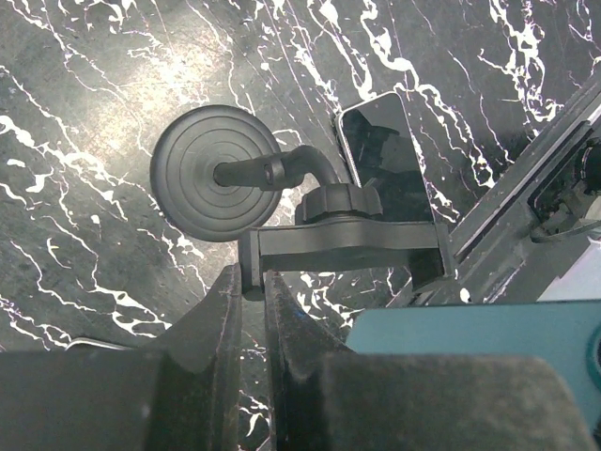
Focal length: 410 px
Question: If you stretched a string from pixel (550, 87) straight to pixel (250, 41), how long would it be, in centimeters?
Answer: Approximately 35.8cm

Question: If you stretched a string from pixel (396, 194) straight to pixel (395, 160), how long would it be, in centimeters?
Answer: Approximately 3.3cm

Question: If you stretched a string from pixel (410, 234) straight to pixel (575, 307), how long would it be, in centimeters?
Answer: Approximately 6.0cm

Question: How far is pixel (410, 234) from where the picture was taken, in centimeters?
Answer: Approximately 15.6cm

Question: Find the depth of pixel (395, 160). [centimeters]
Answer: Approximately 40.2cm

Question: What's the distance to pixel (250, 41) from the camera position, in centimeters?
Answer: Approximately 34.1cm

